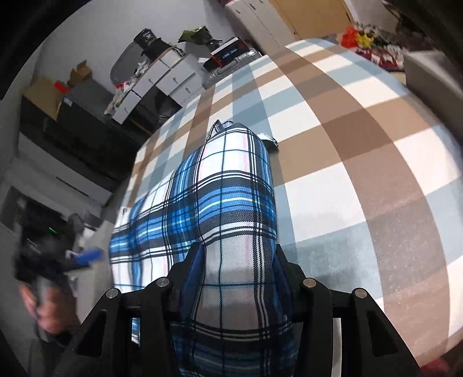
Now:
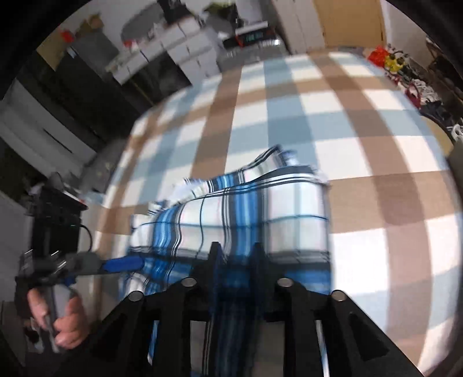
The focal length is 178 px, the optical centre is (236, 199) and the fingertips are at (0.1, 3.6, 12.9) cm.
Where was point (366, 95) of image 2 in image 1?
[316, 65]
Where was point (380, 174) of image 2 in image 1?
[329, 120]
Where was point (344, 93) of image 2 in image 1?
[296, 72]
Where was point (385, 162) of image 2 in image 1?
[334, 109]
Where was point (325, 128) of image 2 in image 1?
[277, 104]
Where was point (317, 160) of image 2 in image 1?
[272, 129]
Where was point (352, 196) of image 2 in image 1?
[304, 145]
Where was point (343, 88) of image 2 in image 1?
[294, 69]
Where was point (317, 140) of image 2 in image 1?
[270, 116]
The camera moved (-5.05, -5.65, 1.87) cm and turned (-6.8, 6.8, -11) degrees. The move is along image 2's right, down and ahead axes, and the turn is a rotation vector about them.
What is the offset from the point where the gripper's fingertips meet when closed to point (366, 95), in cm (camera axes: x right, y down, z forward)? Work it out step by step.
Match in image 1: (316, 65)
Lens distortion: too large to triangulate
Estimated depth ≈ 16.8 cm
Right of the camera ≈ 18.4 cm
Down from the camera ≈ -14.7 cm
Offset = (right, down, depth) - fingertips = (18.4, -14.7, 16.8) - (0.1, 3.6, 12.9) = (18.3, -18.3, 3.9) cm
Would the fingertips close on that exact spot? no
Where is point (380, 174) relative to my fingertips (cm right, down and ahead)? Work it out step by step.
Match in image 1: (329, 120)
Lens distortion: too large to triangulate
Estimated depth ≈ 13.7 cm
Right of the camera ≈ 14.8 cm
Down from the camera ≈ -2.6 cm
Offset = (right, down, depth) - fingertips = (14.8, -2.6, 13.7) - (0.1, 3.6, 12.9) = (14.7, -6.2, 0.8) cm
Would the fingertips close on that exact spot? no
